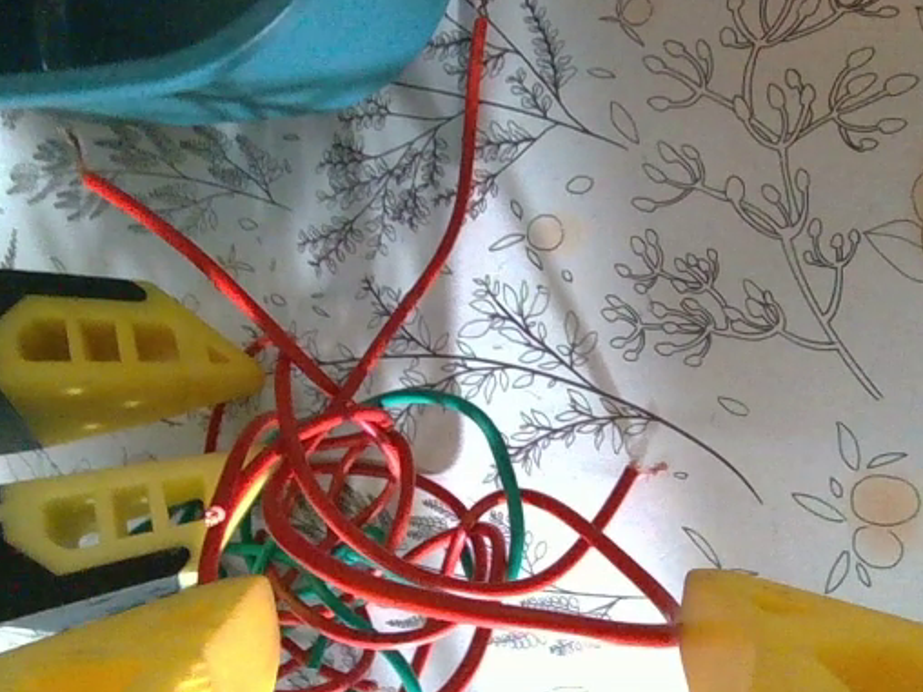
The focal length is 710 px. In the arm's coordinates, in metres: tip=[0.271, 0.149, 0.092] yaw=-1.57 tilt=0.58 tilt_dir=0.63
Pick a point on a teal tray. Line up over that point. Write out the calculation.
Teal tray: at (340, 11)
Spot straight below the gripper: (596, 491)
Error right in the picture: about -0.037 m
Error up in the picture: about 0.098 m
Picture right, in the arm's axes = (cos(yaw), sin(yaw)) = (cos(-1.57), sin(-1.57)) = (0.001, -1.000)
Picture up, in the arm's axes = (-sin(yaw), cos(yaw)) = (1.000, 0.001)
Move = error right * picture right + error up * picture up = -0.037 * (0.001, -1.000) + 0.098 * (1.000, 0.001) = (0.098, 0.037) m
Goal = tip + move = (0.271, 0.149) + (0.098, 0.037) = (0.369, 0.186) m
Length of the move = sqrt(0.098^2 + 0.037^2) = 0.105 m
Lined up before moving (within 0.02 m)? 0.105 >= 0.02, so no
